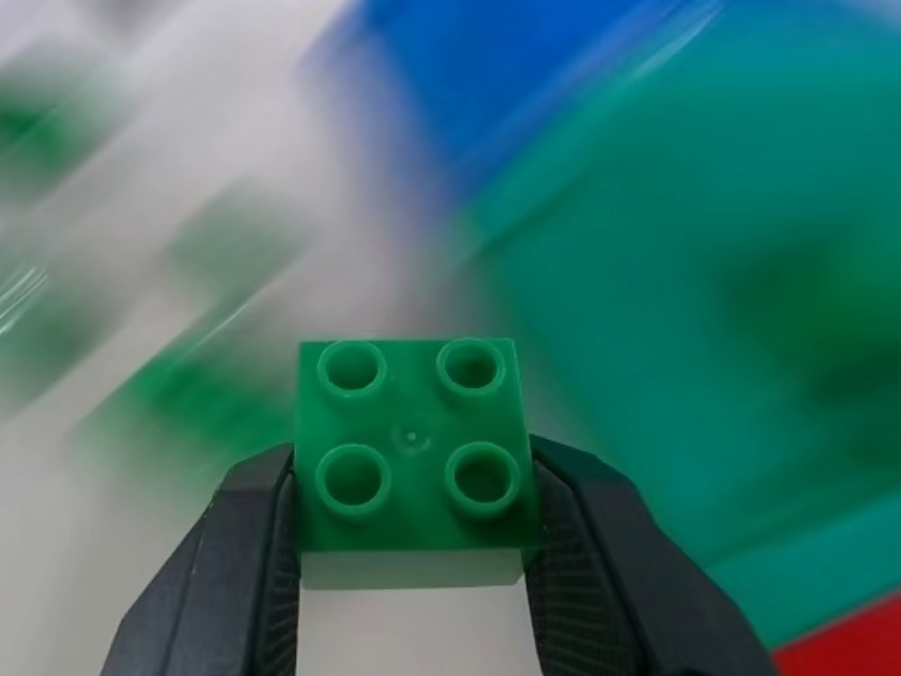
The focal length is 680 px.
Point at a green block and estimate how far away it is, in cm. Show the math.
Pixel: (411, 460)
Edges: (415, 342), (418, 587)
Size in the image = √((418 - 415)² + (587 - 342)²) = 245 px
Physical size ≈ 3.4 cm
Distance from the camera = focal length × physical size / size in the image = 680 × 3.4 / 245 = 9.4 cm
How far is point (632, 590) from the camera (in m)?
0.06
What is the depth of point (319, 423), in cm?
9.1
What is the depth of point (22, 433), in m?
0.18
